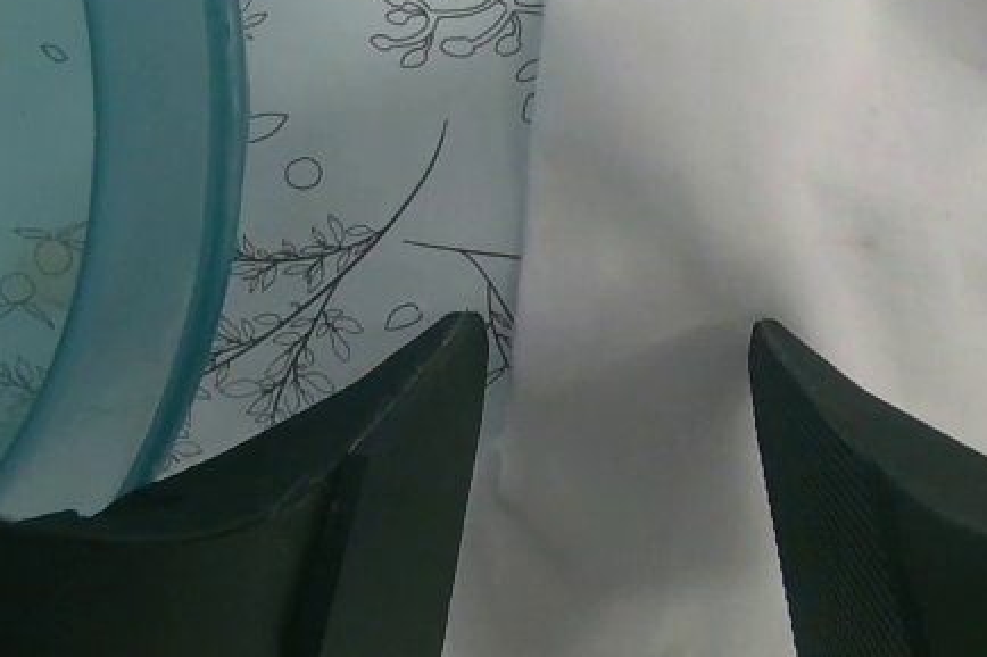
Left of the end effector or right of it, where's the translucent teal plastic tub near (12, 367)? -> Left.
